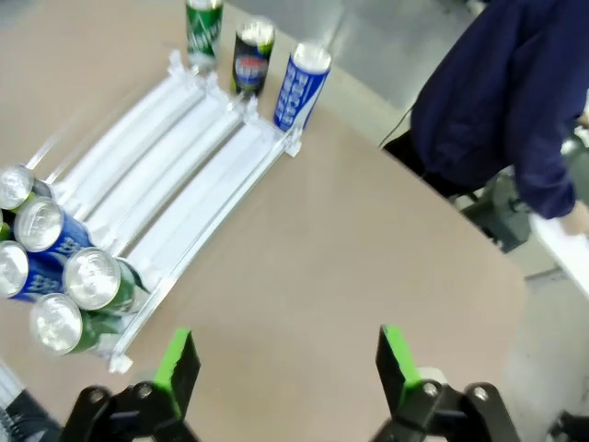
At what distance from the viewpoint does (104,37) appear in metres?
0.456

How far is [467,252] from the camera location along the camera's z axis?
483mm

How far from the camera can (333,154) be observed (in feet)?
1.561

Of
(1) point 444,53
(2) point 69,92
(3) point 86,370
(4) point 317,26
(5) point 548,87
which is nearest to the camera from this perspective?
(3) point 86,370

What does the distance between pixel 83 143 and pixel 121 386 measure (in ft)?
1.091

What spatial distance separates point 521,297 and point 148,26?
32.31 inches

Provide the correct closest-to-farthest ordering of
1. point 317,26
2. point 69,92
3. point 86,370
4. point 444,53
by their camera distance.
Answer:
point 86,370 → point 69,92 → point 317,26 → point 444,53

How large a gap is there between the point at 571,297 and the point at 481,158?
6.168 feet

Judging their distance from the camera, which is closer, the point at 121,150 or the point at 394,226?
the point at 121,150

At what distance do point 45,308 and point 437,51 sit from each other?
254.9 cm

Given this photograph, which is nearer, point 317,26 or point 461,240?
point 461,240

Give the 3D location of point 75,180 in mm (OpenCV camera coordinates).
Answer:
(-294, -67, 377)

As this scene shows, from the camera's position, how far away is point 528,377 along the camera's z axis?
1446 millimetres

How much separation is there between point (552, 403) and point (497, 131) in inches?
77.33

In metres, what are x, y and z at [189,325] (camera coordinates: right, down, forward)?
(-0.126, 0.113, 0.371)

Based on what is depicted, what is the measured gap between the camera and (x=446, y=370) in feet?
1.387

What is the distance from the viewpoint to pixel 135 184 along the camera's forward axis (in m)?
0.396

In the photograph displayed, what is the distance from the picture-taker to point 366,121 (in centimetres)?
164.5

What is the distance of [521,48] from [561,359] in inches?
82.35

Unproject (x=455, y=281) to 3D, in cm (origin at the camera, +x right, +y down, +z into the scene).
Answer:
(24.2, 7.8, 46.4)

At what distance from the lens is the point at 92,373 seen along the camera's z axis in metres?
0.327

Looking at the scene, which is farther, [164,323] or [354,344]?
[354,344]

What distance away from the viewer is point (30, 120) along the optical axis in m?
0.389
